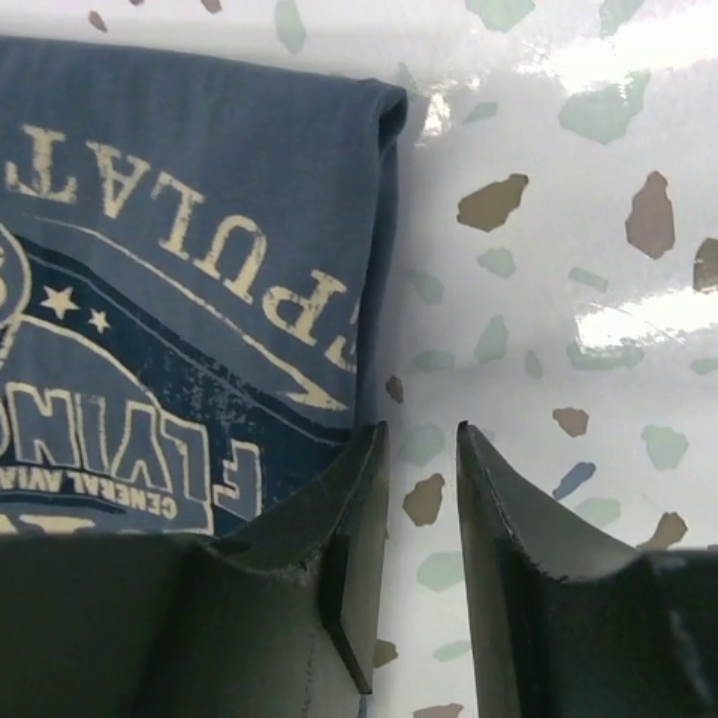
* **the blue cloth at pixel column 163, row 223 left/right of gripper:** left
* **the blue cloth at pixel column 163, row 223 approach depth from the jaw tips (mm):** 32
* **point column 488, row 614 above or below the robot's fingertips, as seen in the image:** below
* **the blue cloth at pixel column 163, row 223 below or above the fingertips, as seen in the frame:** above
